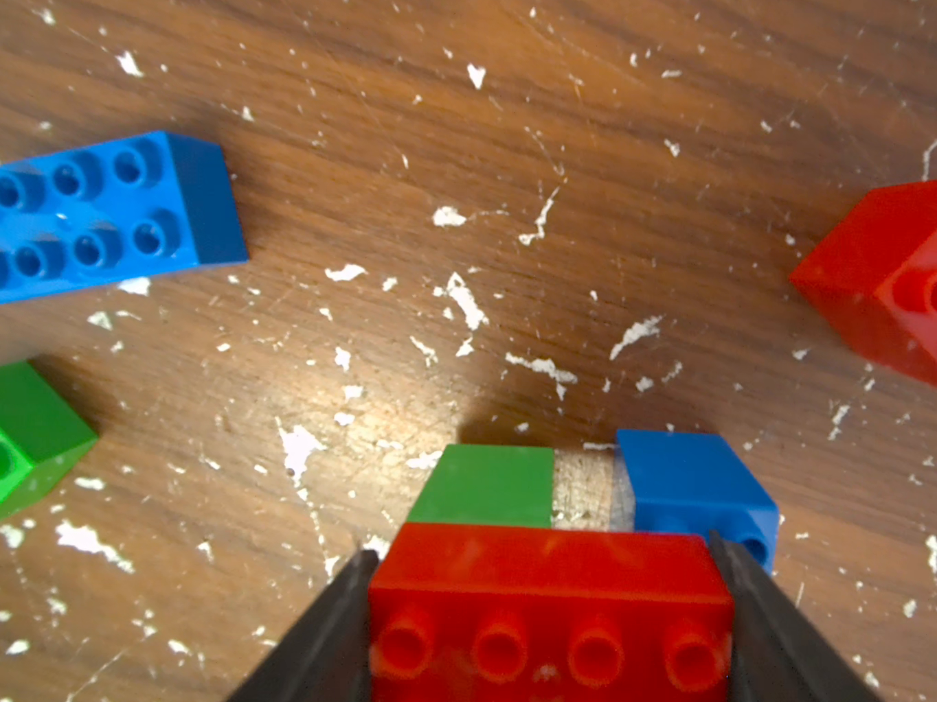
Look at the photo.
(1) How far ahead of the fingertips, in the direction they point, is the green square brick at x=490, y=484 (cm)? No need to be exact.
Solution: About 2 centimeters, forward only.
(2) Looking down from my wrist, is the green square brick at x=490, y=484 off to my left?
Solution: Yes
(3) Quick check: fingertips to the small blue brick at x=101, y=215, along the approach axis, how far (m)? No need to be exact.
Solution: Around 0.05 meters to go.
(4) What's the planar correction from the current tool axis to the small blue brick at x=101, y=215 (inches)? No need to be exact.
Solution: Move the gripper 4 inches left and 2 inches up.
